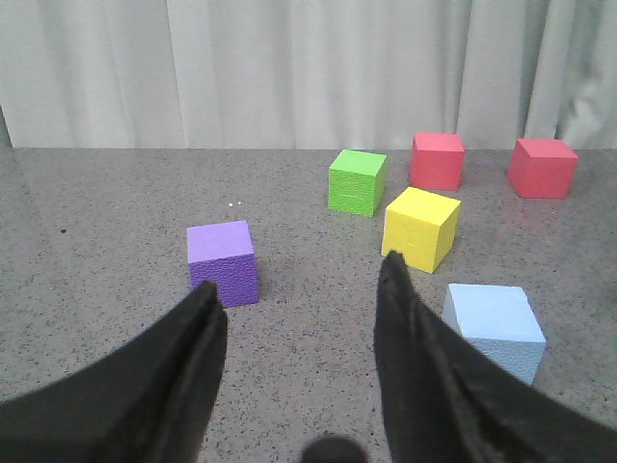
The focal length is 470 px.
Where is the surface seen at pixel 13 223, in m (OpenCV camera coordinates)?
(-0.372, 0.017, 0.598)

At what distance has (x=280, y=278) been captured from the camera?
50.0 cm

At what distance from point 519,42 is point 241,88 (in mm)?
413

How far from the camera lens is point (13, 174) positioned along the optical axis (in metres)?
0.712

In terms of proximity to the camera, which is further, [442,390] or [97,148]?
[97,148]

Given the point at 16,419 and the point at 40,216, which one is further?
the point at 40,216

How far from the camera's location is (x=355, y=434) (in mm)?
348

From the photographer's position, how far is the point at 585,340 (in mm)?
425

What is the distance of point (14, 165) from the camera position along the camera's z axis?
73.8 cm

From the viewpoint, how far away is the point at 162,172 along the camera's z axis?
715 mm

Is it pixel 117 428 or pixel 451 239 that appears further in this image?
pixel 451 239

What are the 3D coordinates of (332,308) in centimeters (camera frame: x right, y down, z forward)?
(2.2, 9.6, 46.1)

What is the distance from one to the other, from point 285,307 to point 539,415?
0.405 m

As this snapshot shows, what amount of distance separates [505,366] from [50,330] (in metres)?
0.396

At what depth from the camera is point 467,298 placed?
1.261 feet

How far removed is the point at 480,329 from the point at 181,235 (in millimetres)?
358

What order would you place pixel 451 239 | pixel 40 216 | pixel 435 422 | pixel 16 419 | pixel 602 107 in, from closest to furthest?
1. pixel 16 419
2. pixel 435 422
3. pixel 451 239
4. pixel 40 216
5. pixel 602 107

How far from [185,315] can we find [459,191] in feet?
2.010

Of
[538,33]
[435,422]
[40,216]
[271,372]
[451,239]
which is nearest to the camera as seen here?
[435,422]

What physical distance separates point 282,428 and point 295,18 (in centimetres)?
55.0

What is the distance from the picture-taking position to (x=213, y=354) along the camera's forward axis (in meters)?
0.102

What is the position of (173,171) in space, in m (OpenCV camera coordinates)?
(-0.206, -0.059, 0.718)

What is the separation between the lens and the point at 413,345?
0.310 feet
